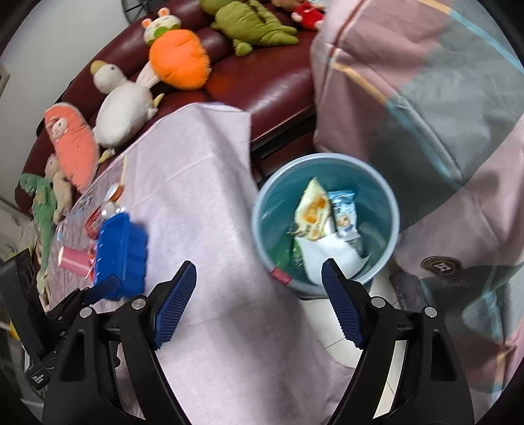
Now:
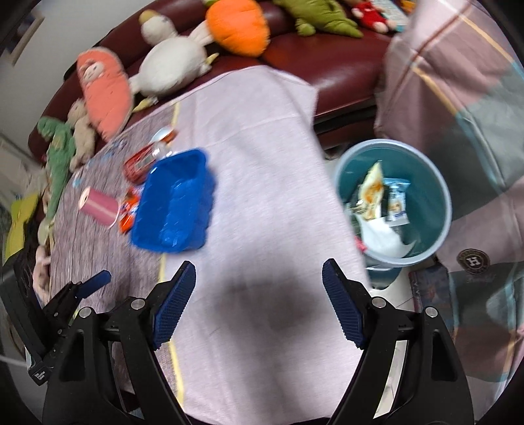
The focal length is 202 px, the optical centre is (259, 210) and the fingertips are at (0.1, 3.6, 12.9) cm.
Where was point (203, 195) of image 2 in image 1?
[131, 252]
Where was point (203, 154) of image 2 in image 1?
[128, 216]
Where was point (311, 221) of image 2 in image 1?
[217, 266]
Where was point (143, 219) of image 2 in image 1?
[100, 273]
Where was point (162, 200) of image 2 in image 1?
[113, 255]
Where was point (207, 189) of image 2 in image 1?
[135, 245]
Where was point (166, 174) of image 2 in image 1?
[113, 232]
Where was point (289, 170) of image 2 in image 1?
[198, 218]
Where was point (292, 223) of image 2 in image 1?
[202, 269]
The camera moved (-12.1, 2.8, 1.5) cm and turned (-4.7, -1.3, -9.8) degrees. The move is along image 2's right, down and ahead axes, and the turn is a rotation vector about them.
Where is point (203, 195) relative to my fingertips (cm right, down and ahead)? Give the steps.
Same point in image 1: (131, 252)
Lens distortion: too large to triangulate
Estimated depth ≈ 25.2 cm
Right of the camera ≈ -7.2 cm
Down from the camera ≈ -1.9 cm
From the fingertips = (right, down, depth) − fingertips = (-7.2, -1.9, 25.2) − (0.1, 3.6, 12.9) = (-7.3, -5.5, 12.3) cm
Between the fingers? no
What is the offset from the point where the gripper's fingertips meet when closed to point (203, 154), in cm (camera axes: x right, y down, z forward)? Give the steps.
Same point in image 1: (128, 216)
Lens distortion: too large to triangulate
Estimated depth ≈ 24.8 cm
Right of the camera ≈ -7.2 cm
Down from the camera ≈ -7.3 cm
From the fingertips = (right, down, depth) − fingertips = (-7.2, -7.3, 24.8) − (0.1, 3.6, 12.9) = (-7.3, -10.9, 11.9) cm
Between the fingers? no
